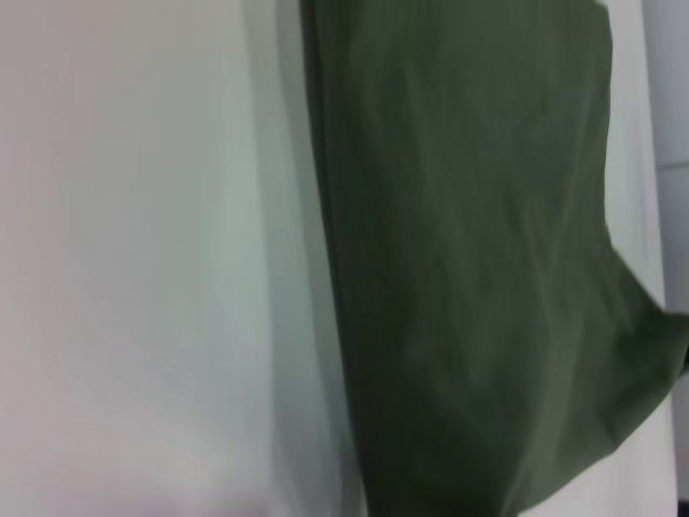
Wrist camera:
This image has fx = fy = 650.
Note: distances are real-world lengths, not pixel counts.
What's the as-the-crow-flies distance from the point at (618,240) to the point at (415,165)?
~16.0 inches.
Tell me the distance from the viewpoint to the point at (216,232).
~6.5 inches.
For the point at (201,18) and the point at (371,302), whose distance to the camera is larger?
The point at (371,302).
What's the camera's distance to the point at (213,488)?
~6.2 inches.
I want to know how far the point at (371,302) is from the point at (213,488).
~2.7 inches.
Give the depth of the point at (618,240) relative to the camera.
~21.4 inches.
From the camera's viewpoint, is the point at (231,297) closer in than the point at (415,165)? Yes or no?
Yes.
